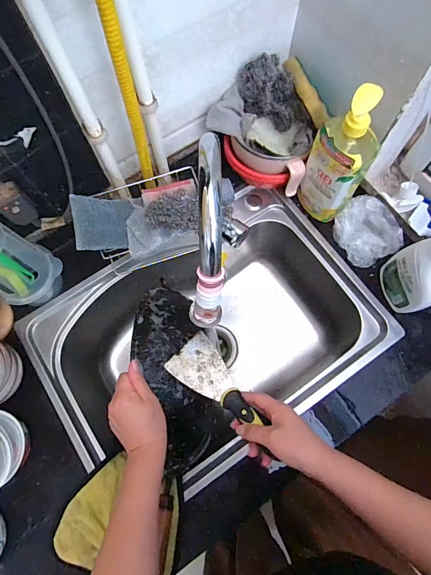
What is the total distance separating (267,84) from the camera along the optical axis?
60.0cm

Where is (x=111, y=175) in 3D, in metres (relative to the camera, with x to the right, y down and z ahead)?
(-0.179, -0.192, 0.600)

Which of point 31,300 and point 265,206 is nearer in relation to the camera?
point 31,300

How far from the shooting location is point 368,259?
0.671 m

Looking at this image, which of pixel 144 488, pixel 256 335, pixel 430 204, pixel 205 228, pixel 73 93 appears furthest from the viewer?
pixel 256 335

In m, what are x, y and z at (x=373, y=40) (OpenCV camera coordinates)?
(0.227, -0.354, 0.500)

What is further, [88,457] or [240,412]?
[88,457]

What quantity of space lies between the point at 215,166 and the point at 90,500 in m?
0.536

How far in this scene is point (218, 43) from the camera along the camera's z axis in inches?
21.37

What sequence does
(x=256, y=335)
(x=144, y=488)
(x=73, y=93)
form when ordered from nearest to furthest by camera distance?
(x=144, y=488) → (x=73, y=93) → (x=256, y=335)

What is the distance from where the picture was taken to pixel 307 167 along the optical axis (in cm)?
62.1

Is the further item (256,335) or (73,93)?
(256,335)

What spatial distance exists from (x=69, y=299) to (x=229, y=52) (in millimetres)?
517

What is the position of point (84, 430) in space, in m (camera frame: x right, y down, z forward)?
(-0.224, 0.244, 0.595)

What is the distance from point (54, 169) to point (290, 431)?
1.700ft

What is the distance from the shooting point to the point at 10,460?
1.626 feet

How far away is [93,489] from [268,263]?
1.838ft

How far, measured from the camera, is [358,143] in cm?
53.6

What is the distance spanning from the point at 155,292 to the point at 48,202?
23.4 centimetres

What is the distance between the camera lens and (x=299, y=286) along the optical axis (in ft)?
2.664

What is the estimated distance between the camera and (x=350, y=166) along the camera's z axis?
531mm

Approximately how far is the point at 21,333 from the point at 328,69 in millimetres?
708

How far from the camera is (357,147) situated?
0.541m
